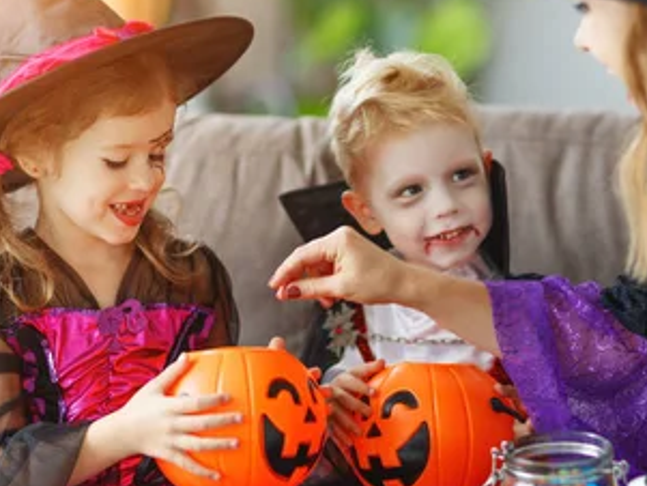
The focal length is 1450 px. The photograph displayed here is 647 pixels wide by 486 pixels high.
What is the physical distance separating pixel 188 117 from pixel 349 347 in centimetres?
63

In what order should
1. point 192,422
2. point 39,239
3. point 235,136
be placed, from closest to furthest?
1. point 192,422
2. point 39,239
3. point 235,136

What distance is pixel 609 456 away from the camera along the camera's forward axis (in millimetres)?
1649

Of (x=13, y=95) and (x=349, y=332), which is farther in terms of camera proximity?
(x=349, y=332)

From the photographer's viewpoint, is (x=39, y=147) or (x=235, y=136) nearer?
(x=39, y=147)

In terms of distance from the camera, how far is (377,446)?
2.07 meters

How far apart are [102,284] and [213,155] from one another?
531 millimetres

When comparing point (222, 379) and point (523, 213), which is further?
point (523, 213)

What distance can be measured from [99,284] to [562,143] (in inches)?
34.1

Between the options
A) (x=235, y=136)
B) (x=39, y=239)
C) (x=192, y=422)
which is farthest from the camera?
(x=235, y=136)

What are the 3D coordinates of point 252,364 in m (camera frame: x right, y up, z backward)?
(-0.09, -0.16, -1.91)

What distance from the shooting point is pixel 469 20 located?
519 centimetres

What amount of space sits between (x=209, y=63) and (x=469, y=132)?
1.44 ft

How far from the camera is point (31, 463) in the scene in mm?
2019

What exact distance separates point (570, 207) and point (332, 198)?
1.37ft

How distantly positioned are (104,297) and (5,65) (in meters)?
0.38

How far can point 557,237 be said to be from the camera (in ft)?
8.19

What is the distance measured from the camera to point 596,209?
2.49 m

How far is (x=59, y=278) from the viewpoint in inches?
86.6

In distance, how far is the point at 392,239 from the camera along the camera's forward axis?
7.89 ft

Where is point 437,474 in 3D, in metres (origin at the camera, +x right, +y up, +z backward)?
(0.16, -0.33, -2.05)

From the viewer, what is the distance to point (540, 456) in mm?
1708

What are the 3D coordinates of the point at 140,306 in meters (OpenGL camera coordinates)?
(-0.28, -0.10, -2.21)
